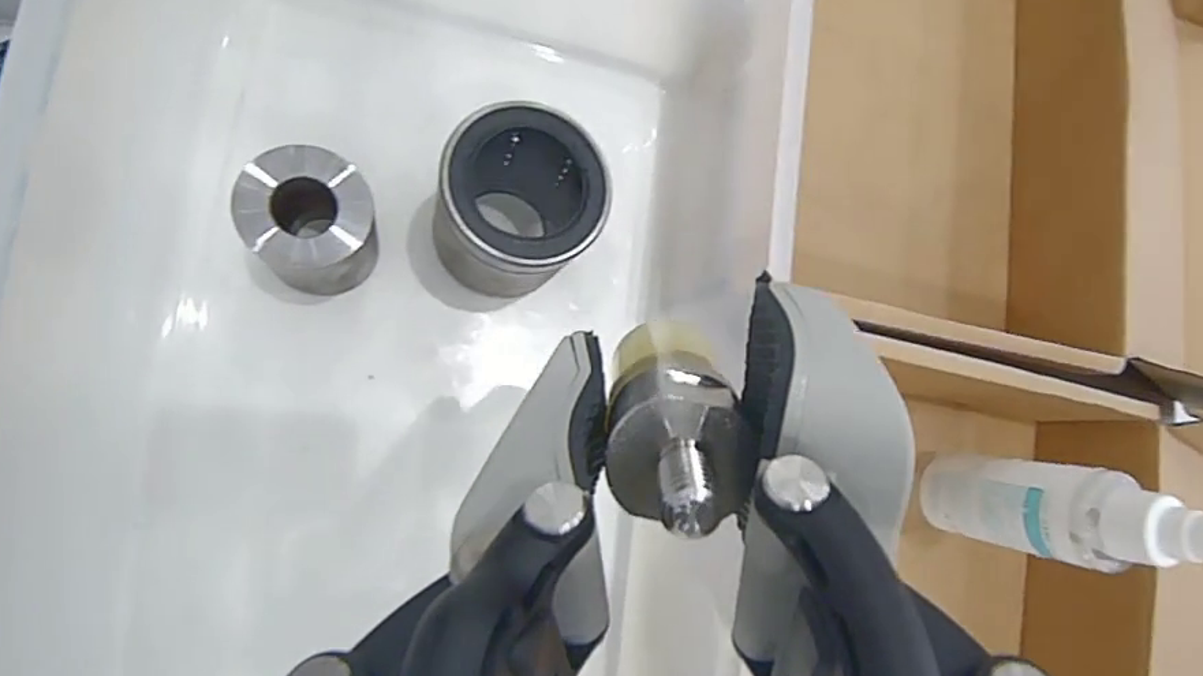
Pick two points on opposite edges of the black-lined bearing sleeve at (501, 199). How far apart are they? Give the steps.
Real span ≈ 5.0 cm
Endpoints: (437, 192), (608, 211)
Span in the image = √((608 - 437)² + (211 - 192)²) = 172 px
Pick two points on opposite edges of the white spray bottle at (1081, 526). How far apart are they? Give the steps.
Real span ≈ 4.0 cm
Endpoints: (1074, 566), (1093, 468)
Span in the image = √((1093 - 1074)² + (566 - 468)²) = 100 px
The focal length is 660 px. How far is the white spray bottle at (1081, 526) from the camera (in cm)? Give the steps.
Distance from the camera = focal length · real span / span in the image = 660 · 4.0 / 100 = 26.4 cm
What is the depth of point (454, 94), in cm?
26.1
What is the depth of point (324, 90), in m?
0.243
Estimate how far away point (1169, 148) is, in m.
0.424
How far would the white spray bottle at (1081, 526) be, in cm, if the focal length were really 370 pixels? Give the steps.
Distance from the camera = focal length · real span / span in the image = 370 · 4.0 / 100 = 14.8 cm
